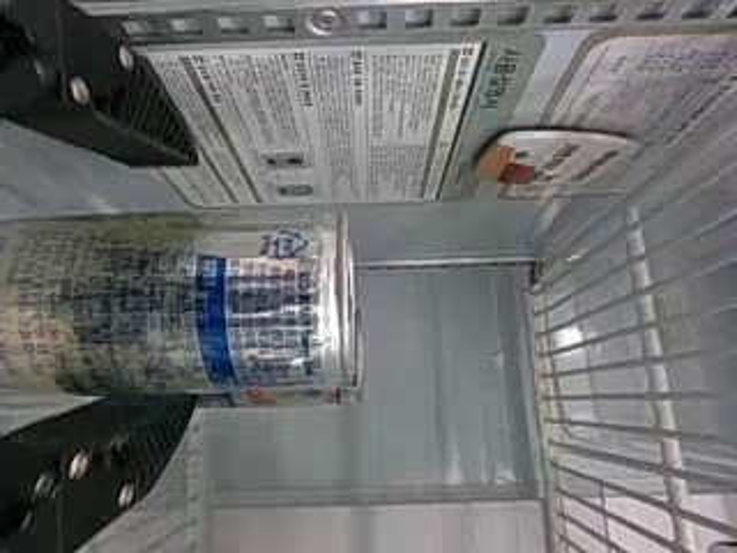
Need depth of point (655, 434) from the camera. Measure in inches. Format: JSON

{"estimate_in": 9.4}

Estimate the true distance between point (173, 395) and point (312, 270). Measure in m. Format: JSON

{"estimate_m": 0.064}

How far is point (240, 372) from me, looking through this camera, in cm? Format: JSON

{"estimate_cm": 13.2}

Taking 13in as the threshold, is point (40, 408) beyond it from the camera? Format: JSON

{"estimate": false}

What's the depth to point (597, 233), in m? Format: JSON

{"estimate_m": 0.313}

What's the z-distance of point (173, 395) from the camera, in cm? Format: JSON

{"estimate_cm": 15.4}

